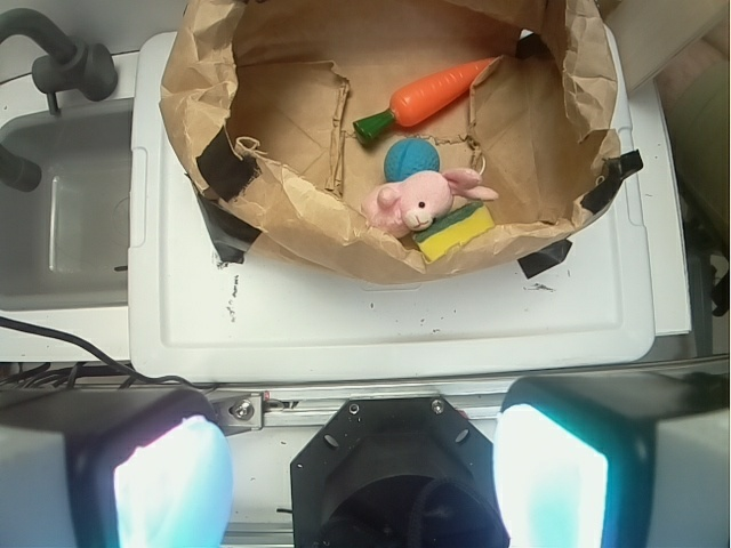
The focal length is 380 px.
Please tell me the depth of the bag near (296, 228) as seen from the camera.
approximately 175mm
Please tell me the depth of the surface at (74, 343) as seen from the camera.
approximately 304mm
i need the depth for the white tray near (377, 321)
approximately 290mm
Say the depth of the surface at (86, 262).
approximately 325mm
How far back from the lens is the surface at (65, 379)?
approximately 305mm
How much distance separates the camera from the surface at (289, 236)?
approximately 183mm
